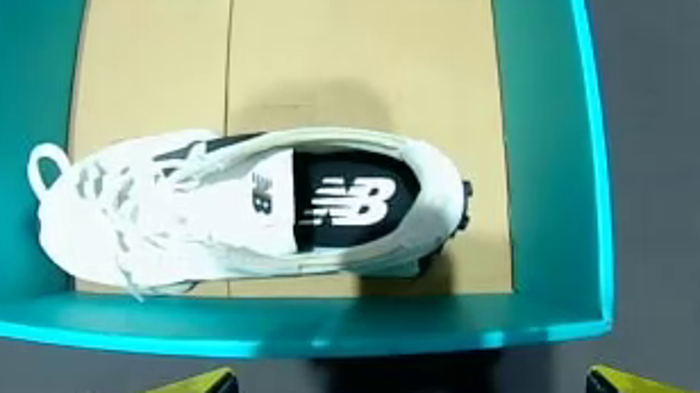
**Question:** I want to know how far the white shoe is from the camera. (in cm) Reply in plain English.
**Answer:** Somewhere near 23.9cm.

**Question:** What does the white shoe measure across? (in cm) Reply in plain English.
**Answer:** Probably around 7.3cm.

